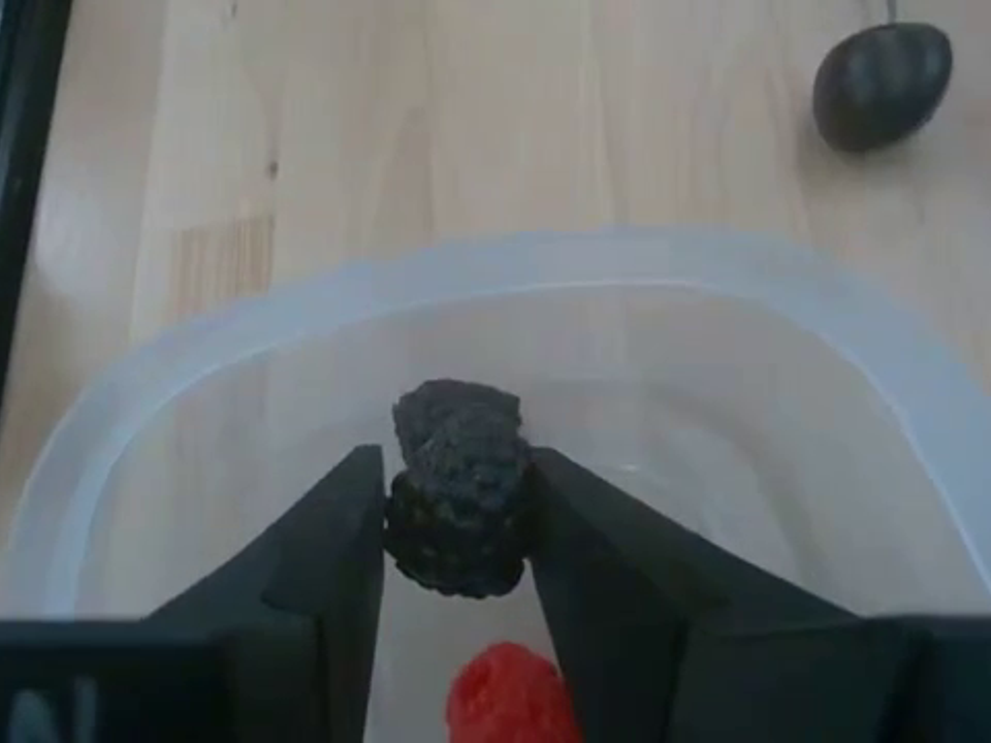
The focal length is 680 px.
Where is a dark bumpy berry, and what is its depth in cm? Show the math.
Location: (459, 446)
Opposite edges: (455, 594), (468, 382)
Size in pixels = sqrt((468 - 455)^2 + (594 - 382)^2) = 212 px
True size: about 3.3 cm
Depth = focal length * true size / size in pixels = 680 * 3.3 / 212 = 10.6 cm
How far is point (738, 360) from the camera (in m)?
0.146
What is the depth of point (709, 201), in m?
0.158
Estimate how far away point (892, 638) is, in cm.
3.8
